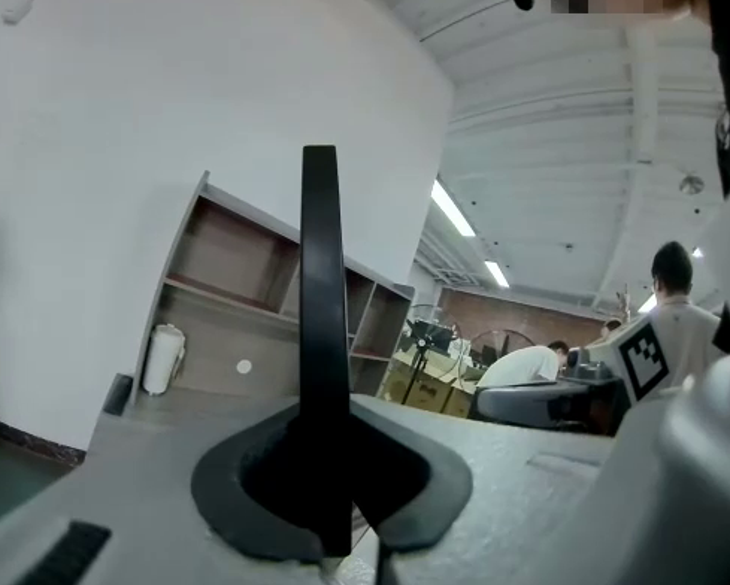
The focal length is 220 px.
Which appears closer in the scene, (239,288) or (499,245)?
(239,288)

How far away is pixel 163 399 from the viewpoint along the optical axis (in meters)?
0.434

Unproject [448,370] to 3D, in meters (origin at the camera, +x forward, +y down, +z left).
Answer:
(2.217, 0.788, -0.859)

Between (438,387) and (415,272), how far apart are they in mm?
3154

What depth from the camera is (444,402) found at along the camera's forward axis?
91.75 inches

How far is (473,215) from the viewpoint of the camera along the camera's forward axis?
10.092ft

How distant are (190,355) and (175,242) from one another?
1.197 ft

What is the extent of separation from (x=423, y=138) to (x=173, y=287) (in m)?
1.333

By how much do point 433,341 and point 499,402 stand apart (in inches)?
94.82

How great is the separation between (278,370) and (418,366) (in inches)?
75.75

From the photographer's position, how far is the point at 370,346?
41.07 inches

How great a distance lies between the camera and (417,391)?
2548 mm

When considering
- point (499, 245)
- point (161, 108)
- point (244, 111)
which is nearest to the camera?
point (161, 108)

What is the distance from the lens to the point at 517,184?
2.191 metres

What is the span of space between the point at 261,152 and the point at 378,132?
21.75 inches

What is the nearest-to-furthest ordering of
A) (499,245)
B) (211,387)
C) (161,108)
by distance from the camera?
(161,108)
(211,387)
(499,245)

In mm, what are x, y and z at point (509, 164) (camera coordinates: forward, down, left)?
(1992, -1277, -1527)

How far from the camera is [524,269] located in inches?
156.19

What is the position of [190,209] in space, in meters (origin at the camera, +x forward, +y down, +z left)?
(0.381, -0.183, 0.374)

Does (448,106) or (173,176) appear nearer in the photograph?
(173,176)

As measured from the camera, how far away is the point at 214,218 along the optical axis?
525 millimetres

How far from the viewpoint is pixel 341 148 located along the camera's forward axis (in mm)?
758

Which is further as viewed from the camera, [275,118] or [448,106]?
[448,106]
